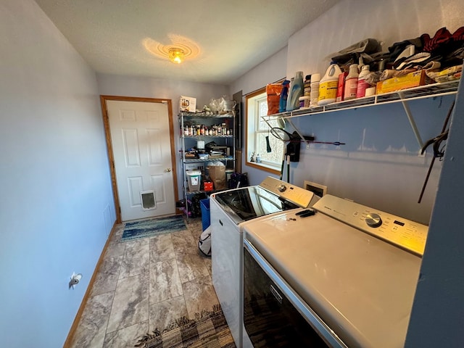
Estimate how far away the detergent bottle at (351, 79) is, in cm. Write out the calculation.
Endpoints: (353, 64), (349, 99)
Actual size ≈ 19.2 cm
Size in pixels = √((353 − 349)² + (99 − 64)²) = 35 px
Focal length ≈ 190 px
Depth = focal length × actual size ÷ size in pixels = 190 × 19.2 ÷ 35 = 104.2 cm
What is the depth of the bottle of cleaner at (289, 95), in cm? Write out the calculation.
Endpoints: (291, 77), (288, 111)
Actual size ≈ 25.4 cm
Size in pixels = √((291 − 288)² + (111 − 77)²) = 34 px
Depth = focal length × actual size ÷ size in pixels = 190 × 25.4 ÷ 34 = 141.9 cm
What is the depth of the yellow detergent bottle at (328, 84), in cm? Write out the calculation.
Endpoints: (333, 63), (324, 104)
Actual size ≈ 24.9 cm
Size in pixels = √((333 − 324)² + (104 − 63)²) = 42 px
Depth = focal length × actual size ÷ size in pixels = 190 × 24.9 ÷ 42 = 112.6 cm
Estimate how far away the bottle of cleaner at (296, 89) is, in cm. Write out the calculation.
Endpoints: (299, 71), (292, 110)
Actual size ≈ 29.2 cm
Size in pixels = √((299 − 292)² + (110 − 71)²) = 40 px
Depth = focal length × actual size ÷ size in pixels = 190 × 29.2 ÷ 40 = 138.7 cm
